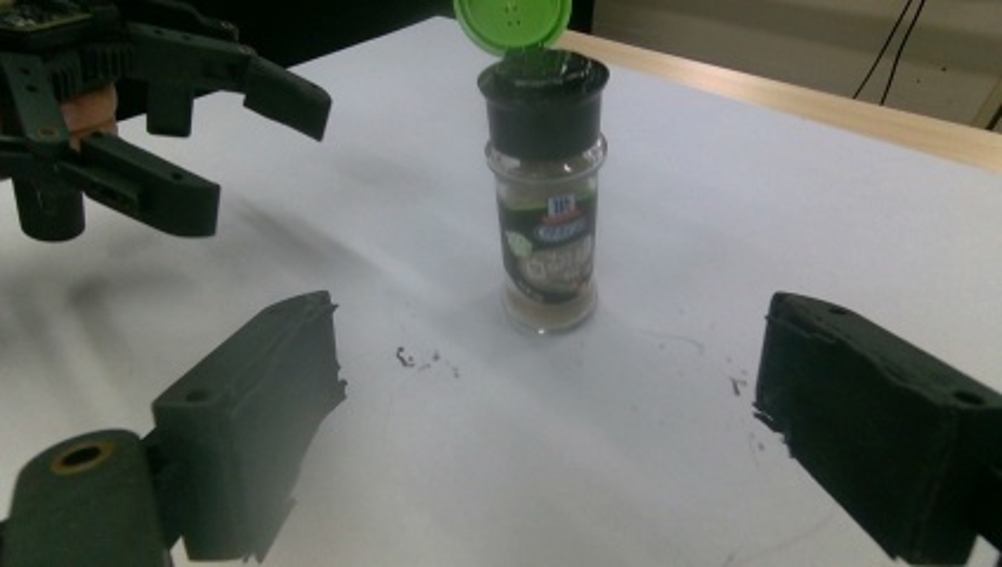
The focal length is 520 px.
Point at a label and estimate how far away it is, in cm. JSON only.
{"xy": [547, 232], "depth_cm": 18.3}
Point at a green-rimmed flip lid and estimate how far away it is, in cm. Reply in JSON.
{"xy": [506, 24], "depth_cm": 17.4}
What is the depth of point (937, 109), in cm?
115.9
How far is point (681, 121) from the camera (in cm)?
34.5
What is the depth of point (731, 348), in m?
0.204
